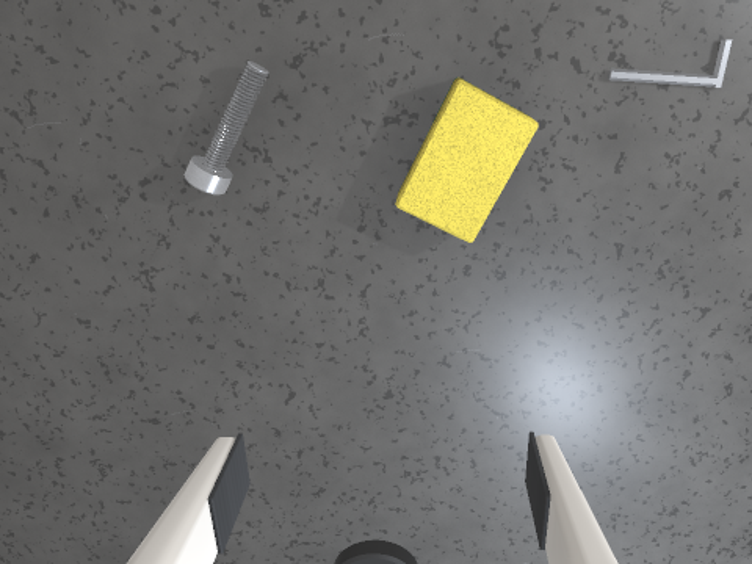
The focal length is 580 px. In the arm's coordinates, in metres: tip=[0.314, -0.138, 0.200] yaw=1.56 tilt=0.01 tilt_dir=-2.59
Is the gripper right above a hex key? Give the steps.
Hex key: at (676, 75)
Where the gripper would land: (414, 194)
Offset right in the image ≈ 0.186 m
Offset up in the image ≈ 0.079 m
Image right, in the arm's axes = (cos(yaw), sin(yaw)) = (cos(1.56), sin(1.56)) = (0.011, 1.000)
Image up, in the arm's axes = (-sin(yaw), cos(yaw)) = (-1.000, 0.011)
Move = offset right × image right + offset up × image up = 0.186 × (0.011, 1.000) + 0.079 × (-1.000, 0.011) = (-0.077, 0.187) m
Goal = tip + move = (0.314, -0.138) + (-0.077, 0.187) = (0.237, 0.049) m
Distance to move = √((-0.077)² + 0.187²) = 0.202 m
Lined up (within 0.02 m)? 0.202 ≥ 0.02, so no
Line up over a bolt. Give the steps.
Bolt: at (227, 135)
Where the gripper would land: (414, 194)
Offset right in the image ≈ -0.132 m
Offset up in the image ≈ 0.039 m
Image right, in the arm's axes = (cos(yaw), sin(yaw)) = (cos(1.56), sin(1.56)) = (0.011, 1.000)
Image up, in the arm's axes = (-sin(yaw), cos(yaw)) = (-1.000, 0.011)
Move = offset right × image right + offset up × image up = -0.132 × (0.011, 1.000) + 0.039 × (-1.000, 0.011) = (-0.040, -0.132) m
Goal = tip + move = (0.314, -0.138) + (-0.040, -0.132) = (0.274, -0.270) m
Distance to move = √((-0.040)² + (-0.132)²) = 0.138 m
Lined up before moving (within 0.02 m)? 0.138 ≥ 0.02, so no
